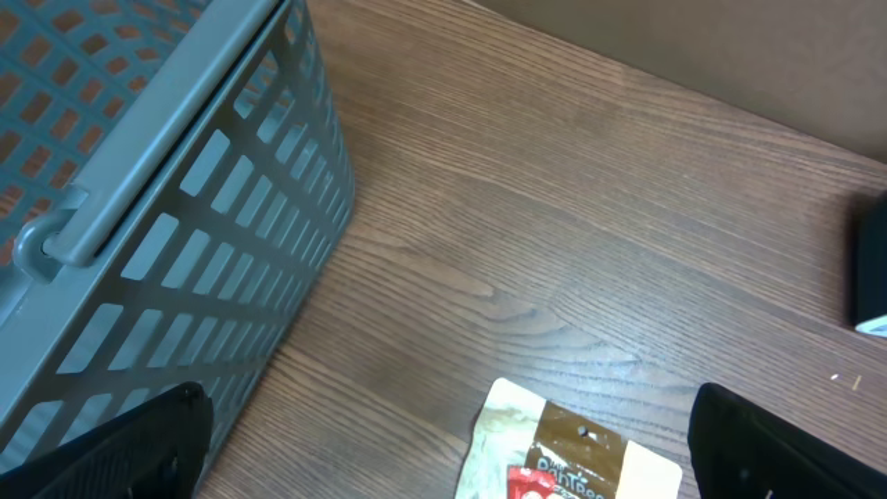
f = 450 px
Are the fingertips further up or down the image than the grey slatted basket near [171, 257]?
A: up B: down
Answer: B
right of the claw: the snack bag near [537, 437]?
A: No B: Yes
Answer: B
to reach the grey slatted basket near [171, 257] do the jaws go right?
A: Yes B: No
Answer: B
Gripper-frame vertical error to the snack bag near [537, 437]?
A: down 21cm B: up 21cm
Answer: A
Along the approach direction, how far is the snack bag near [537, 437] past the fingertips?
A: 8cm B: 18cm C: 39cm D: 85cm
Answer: B
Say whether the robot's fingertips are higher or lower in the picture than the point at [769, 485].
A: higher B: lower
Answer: A
